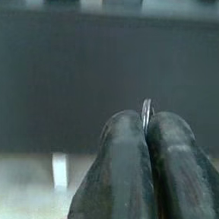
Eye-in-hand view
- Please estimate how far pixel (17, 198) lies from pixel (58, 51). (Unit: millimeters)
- 510 millimeters.
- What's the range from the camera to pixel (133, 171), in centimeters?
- 6.0 centimeters.
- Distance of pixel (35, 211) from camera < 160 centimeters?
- Yes.
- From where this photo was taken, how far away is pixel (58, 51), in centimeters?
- 57.7 centimeters.
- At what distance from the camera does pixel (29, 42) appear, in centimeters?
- 56.5 centimeters.
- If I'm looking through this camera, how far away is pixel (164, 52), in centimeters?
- 58.3 centimeters.
